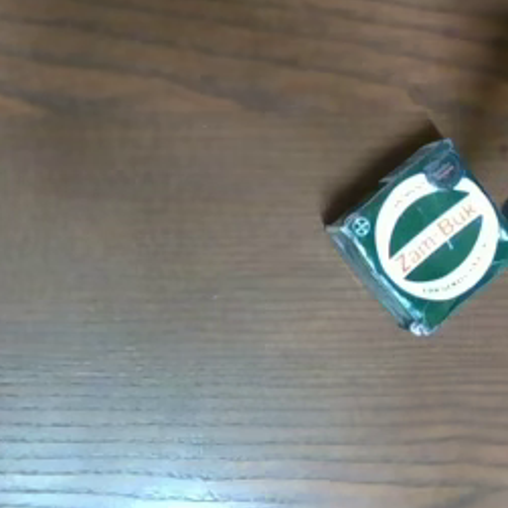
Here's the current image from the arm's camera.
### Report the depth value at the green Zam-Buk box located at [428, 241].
28.4 cm.

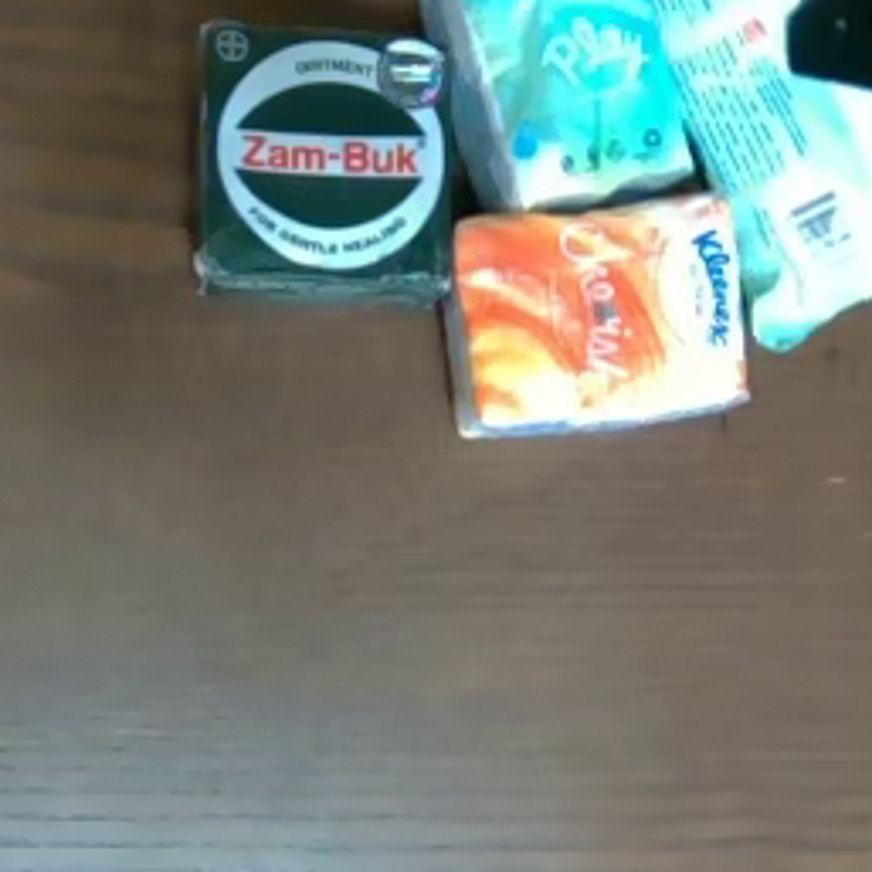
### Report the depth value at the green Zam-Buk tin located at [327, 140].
26.9 cm.

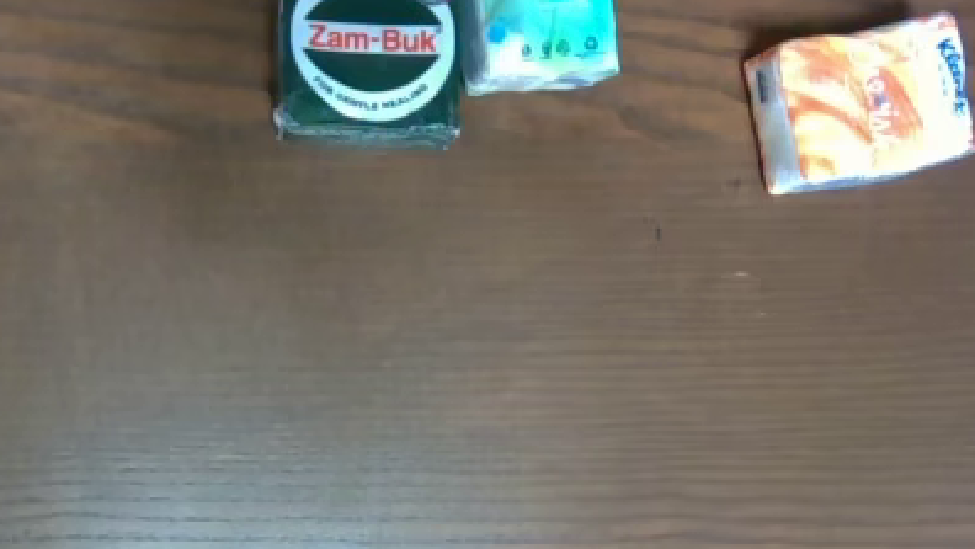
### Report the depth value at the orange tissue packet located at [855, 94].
29.0 cm.

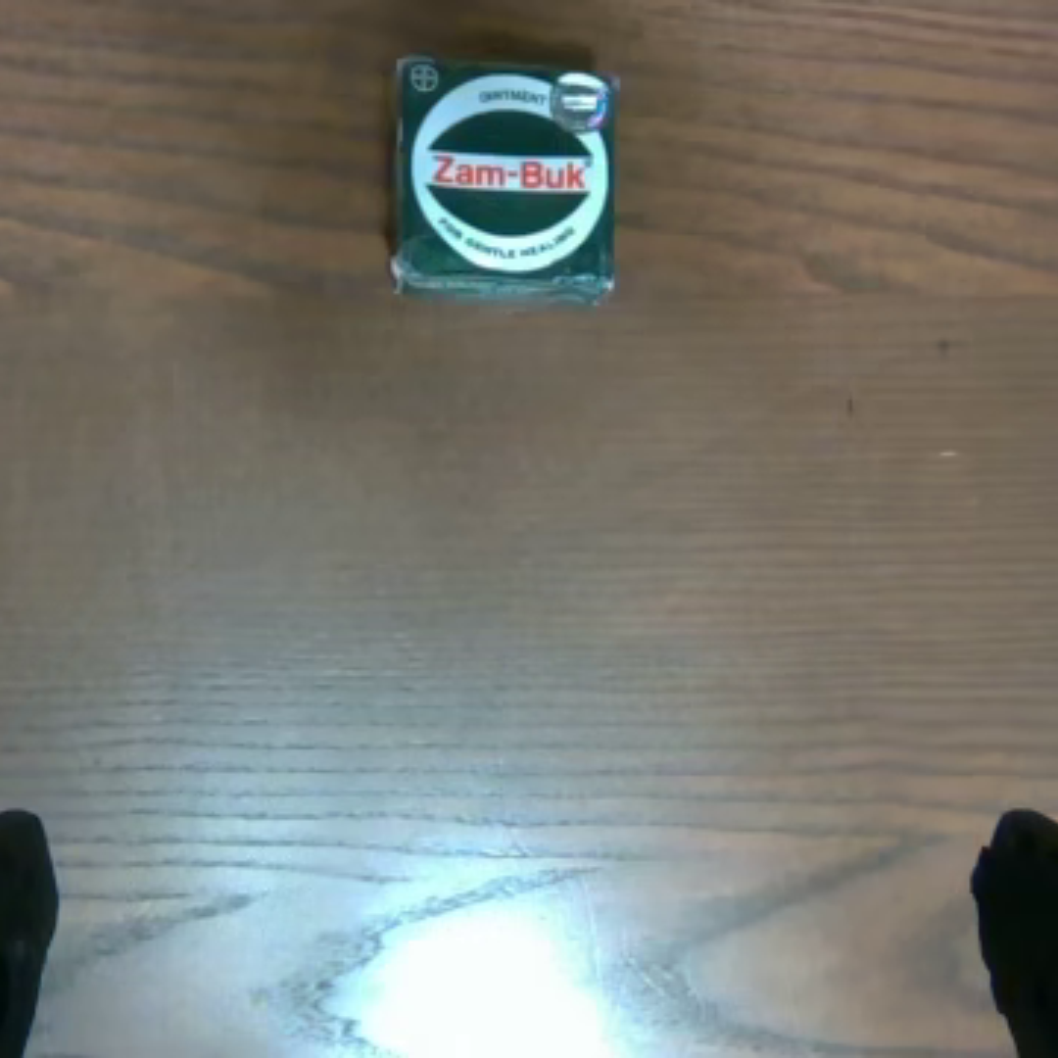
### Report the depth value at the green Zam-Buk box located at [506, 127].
27.0 cm.

